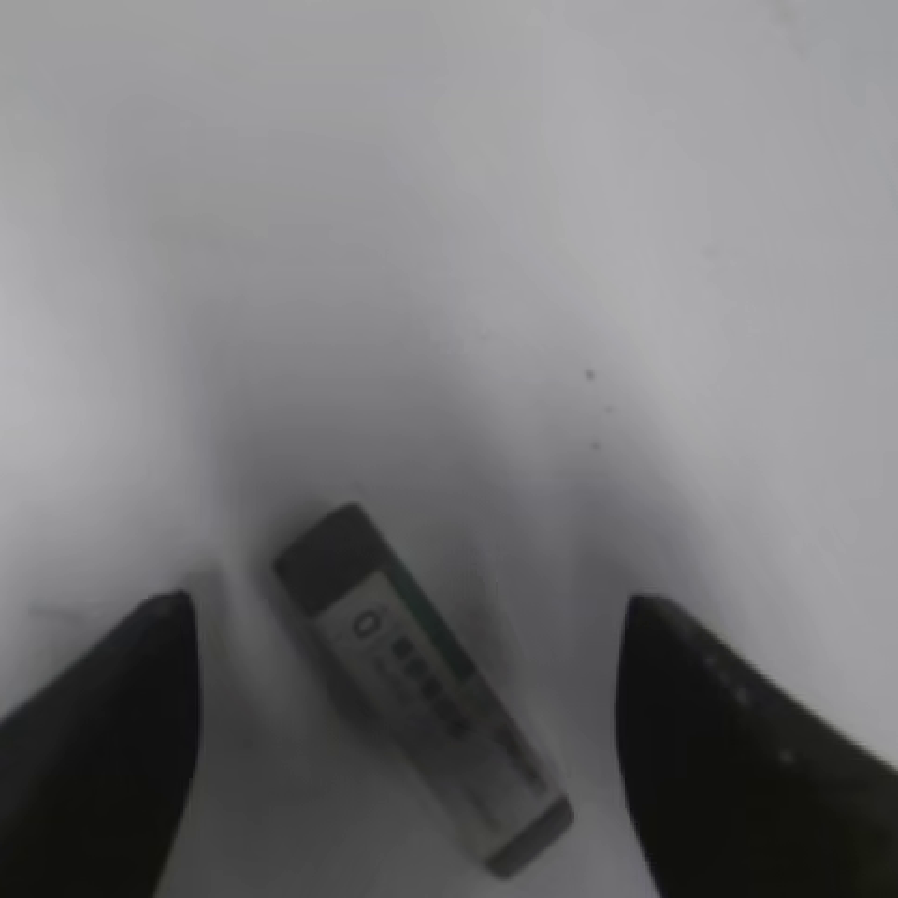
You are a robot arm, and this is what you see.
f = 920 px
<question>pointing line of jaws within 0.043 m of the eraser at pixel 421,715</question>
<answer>yes</answer>
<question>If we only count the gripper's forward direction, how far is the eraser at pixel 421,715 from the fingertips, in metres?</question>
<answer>0.016 m</answer>
